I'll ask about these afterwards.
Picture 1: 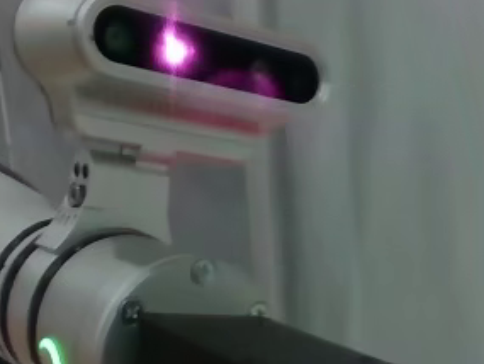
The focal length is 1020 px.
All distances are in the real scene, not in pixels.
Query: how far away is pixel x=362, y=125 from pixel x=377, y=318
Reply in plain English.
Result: ~0.24 m
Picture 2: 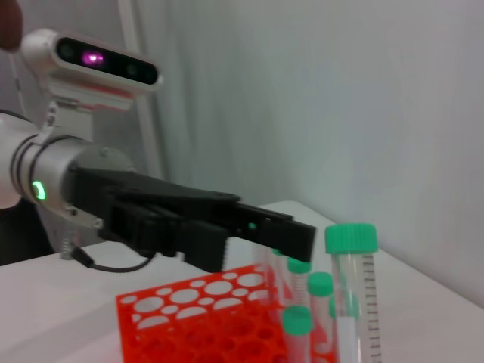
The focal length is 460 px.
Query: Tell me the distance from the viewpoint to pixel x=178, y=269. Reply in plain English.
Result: It's 0.62 m away.
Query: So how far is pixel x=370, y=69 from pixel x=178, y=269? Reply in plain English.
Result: Somewhere around 0.36 m.
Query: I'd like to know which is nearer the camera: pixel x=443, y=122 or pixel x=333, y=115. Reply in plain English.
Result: Pixel x=443, y=122 sits closer.
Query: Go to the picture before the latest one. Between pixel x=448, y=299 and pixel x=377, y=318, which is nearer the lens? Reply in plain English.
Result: That would be pixel x=448, y=299.
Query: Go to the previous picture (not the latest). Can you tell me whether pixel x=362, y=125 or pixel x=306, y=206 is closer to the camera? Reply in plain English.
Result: Pixel x=362, y=125 is closest.
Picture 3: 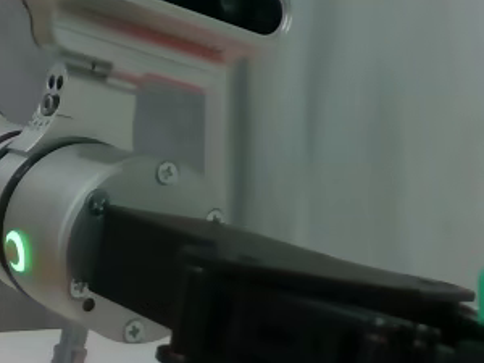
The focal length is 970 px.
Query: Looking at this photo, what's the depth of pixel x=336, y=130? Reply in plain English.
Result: About 1.22 m.
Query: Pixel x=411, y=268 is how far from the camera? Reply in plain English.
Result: Somewhere near 1.02 m.
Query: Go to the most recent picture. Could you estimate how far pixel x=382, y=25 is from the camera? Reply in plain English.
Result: Roughly 1.07 m from the viewpoint.
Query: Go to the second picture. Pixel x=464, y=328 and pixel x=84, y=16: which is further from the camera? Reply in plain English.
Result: Pixel x=84, y=16 lies farther out.
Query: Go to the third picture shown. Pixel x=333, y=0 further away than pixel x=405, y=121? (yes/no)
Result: Yes
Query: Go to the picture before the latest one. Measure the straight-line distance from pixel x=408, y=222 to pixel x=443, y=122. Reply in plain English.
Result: Best guess: 0.15 m.
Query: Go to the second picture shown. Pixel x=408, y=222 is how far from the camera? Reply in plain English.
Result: It's about 0.59 m away.
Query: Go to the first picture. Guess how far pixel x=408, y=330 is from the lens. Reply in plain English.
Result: It's 1.18 m away.
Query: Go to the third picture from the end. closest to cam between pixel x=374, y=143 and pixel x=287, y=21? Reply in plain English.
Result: Pixel x=374, y=143 is the nearer one.
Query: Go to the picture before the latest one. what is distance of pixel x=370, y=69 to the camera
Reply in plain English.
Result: I'd estimate 0.59 m.
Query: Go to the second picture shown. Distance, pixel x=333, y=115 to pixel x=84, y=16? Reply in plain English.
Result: I'd say 1.21 m.
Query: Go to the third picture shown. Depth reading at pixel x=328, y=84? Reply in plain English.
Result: I'd estimate 1.24 m.
